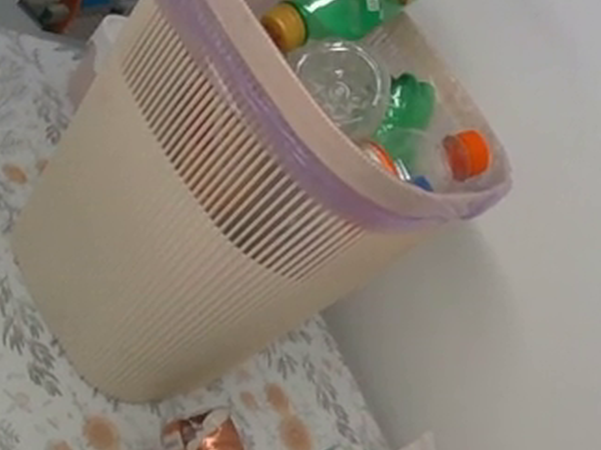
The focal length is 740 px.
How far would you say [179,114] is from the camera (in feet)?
1.453

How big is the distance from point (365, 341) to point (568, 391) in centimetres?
23.4

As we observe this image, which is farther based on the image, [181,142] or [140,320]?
[140,320]

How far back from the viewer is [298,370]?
2.404 ft

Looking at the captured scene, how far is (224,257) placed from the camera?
1.482ft

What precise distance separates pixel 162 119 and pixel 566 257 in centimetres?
43.1

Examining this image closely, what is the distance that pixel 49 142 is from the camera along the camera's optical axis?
2.293 feet

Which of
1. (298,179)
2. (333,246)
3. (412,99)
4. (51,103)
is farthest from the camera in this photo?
(51,103)

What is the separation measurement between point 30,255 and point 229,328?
0.182 metres

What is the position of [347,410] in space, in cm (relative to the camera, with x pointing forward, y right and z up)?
(74.5, 4.8, -19.2)

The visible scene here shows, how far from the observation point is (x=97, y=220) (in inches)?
19.81

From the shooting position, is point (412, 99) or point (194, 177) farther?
point (412, 99)

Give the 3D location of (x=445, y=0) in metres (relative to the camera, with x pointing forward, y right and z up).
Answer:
(0.811, 0.153, 0.236)

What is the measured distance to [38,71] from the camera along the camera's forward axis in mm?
753

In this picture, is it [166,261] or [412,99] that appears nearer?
[166,261]

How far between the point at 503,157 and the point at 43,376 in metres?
0.378

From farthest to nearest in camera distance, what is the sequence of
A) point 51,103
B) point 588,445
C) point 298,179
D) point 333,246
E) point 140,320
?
point 51,103
point 588,445
point 140,320
point 333,246
point 298,179

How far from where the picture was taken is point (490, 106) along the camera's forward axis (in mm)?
768

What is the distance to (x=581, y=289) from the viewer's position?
2.268ft

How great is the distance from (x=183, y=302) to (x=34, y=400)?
140 millimetres

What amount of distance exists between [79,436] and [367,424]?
335 millimetres

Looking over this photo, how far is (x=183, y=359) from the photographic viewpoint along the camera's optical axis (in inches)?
20.66

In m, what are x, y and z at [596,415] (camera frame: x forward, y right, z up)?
(0.671, 0.275, -0.178)
